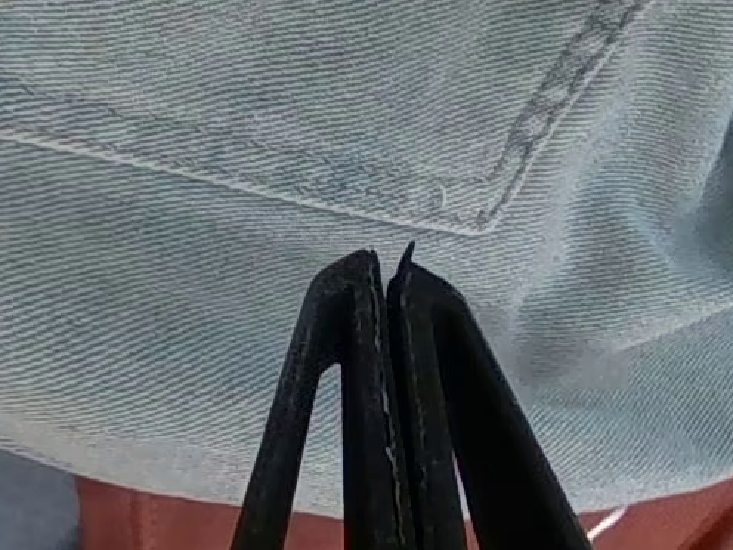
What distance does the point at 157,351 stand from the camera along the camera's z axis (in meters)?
0.17

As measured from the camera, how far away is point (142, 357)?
16.5 cm

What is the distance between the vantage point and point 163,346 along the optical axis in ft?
0.55

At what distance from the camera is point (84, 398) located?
162 mm

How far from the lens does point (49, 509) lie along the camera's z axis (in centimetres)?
25.2

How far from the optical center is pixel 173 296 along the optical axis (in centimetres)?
16.7

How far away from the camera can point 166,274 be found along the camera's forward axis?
0.542 feet

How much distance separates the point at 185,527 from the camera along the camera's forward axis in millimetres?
250

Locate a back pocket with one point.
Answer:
(238, 70)
